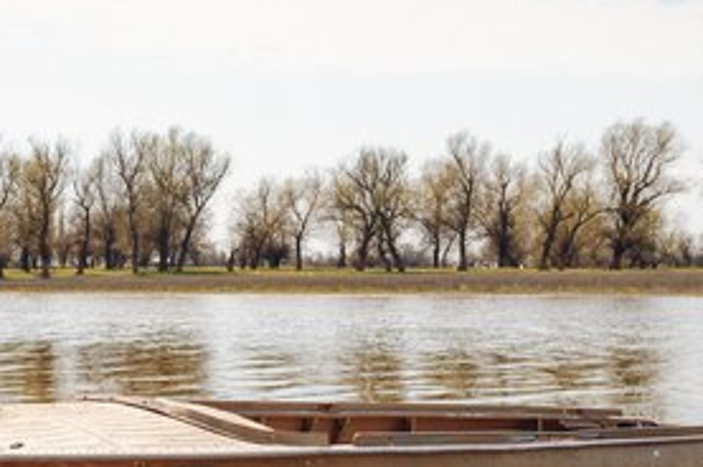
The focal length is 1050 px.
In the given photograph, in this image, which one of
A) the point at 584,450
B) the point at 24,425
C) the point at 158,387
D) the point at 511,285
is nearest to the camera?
the point at 24,425

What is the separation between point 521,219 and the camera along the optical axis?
8154 cm

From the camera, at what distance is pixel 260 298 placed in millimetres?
55121

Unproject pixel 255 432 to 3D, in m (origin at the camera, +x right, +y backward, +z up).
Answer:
(-0.54, -5.84, -1.12)

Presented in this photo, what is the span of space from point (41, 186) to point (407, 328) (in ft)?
169

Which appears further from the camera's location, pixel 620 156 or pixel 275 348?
pixel 620 156

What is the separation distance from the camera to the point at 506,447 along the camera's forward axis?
6.22 meters

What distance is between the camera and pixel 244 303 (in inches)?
1931

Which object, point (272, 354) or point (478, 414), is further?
point (272, 354)

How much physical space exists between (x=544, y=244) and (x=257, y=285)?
1096 inches

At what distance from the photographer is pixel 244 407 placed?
766cm

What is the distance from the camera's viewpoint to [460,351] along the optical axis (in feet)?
79.5

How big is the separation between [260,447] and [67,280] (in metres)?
61.1

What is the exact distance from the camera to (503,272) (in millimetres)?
65110

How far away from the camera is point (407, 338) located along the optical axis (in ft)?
90.9

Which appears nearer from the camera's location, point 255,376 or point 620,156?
point 255,376

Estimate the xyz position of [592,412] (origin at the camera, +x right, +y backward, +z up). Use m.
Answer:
(1.95, -9.00, -1.48)

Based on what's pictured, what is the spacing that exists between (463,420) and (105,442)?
3.99 metres

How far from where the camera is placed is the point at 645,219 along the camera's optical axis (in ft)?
248

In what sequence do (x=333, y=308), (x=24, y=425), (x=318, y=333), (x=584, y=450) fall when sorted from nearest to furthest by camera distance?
(x=24, y=425)
(x=584, y=450)
(x=318, y=333)
(x=333, y=308)

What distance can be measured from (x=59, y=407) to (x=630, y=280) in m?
52.7

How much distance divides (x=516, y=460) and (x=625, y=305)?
40657 mm

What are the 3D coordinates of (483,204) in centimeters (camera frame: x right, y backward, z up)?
(960, -8062, 212)
